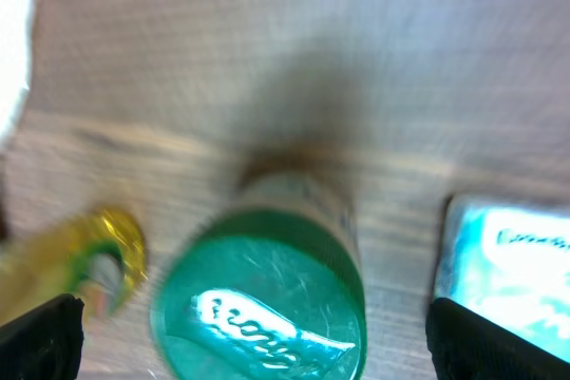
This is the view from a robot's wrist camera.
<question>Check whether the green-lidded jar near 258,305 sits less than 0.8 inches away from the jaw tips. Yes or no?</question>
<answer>yes</answer>
